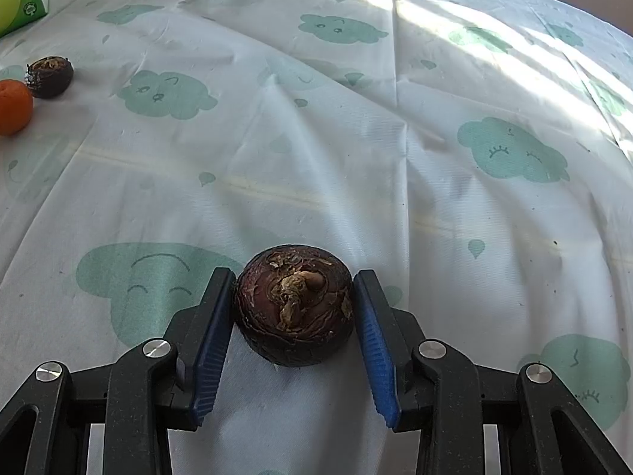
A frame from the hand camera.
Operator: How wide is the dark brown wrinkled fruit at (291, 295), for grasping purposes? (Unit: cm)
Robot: 3.5
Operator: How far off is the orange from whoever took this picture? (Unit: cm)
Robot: 16.6
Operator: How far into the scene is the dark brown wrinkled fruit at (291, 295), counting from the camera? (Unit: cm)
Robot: 10.0
